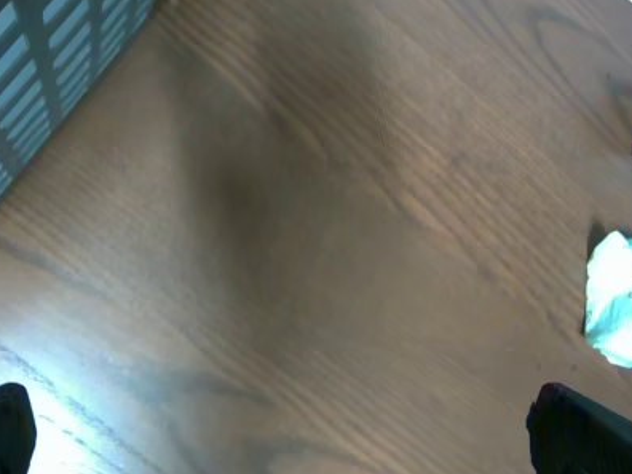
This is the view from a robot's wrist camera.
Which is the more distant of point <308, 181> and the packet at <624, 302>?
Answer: packet at <624, 302>
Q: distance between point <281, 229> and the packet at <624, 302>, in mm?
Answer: 327
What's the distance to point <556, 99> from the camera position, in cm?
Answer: 50.3
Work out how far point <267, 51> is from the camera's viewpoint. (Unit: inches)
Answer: 16.2
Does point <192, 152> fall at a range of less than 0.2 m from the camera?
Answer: no
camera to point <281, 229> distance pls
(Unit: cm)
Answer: 39.9
